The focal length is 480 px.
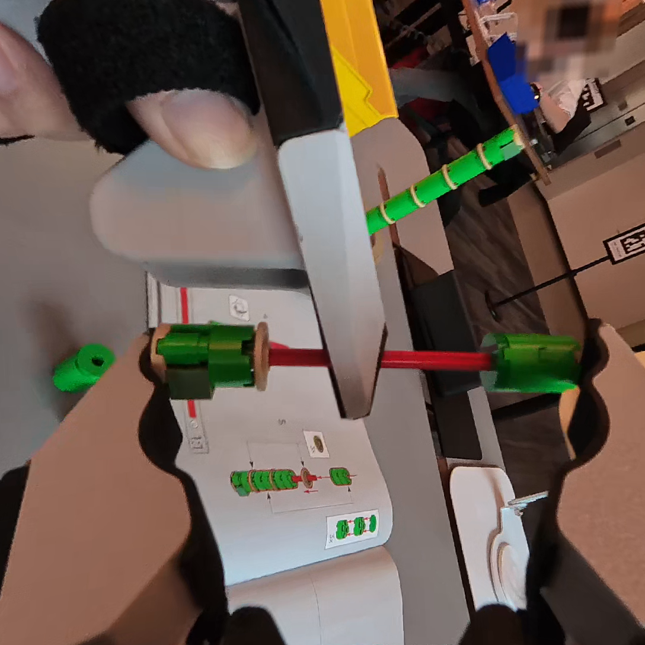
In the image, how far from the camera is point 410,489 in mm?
390

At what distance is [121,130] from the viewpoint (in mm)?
114

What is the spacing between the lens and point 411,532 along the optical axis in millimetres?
369

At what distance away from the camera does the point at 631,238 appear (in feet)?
9.159

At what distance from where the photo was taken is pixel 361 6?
0.466m

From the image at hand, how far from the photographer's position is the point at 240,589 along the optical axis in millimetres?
240

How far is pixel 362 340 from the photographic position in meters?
0.112

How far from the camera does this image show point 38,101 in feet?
0.418

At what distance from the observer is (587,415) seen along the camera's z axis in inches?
3.56
